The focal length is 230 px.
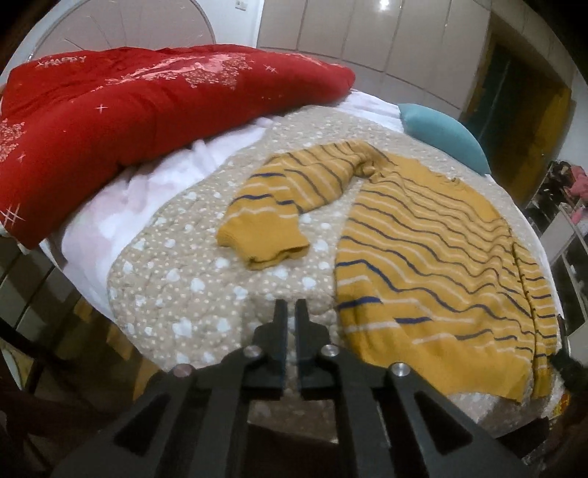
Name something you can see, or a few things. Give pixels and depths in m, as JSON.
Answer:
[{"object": "teal pillow", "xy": [445, 136], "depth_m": 0.638}, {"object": "red duvet", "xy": [140, 110], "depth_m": 0.245}, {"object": "beige dotted quilt", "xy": [176, 265], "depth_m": 0.204}, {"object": "mustard-yellow sweater", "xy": [433, 250], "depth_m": 0.265}]

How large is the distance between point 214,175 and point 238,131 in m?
0.186

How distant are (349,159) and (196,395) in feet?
1.210

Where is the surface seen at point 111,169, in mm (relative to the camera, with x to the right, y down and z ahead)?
(-278, -123, 257)

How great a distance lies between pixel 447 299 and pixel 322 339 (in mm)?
207

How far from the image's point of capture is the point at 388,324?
164mm

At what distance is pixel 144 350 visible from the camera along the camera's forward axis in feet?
0.575

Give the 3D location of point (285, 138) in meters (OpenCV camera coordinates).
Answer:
(-0.007, -0.225, 0.426)

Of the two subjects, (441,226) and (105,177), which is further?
(441,226)

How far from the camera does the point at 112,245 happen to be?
20.5cm

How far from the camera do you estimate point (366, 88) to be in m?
1.612

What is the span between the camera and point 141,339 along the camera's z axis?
0.175 meters

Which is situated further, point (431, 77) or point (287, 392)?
point (431, 77)

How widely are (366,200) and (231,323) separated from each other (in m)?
0.252

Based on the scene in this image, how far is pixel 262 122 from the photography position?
1.536 ft

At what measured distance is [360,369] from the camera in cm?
6.9

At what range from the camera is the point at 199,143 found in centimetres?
36.8

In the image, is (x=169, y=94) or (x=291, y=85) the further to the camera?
(x=291, y=85)
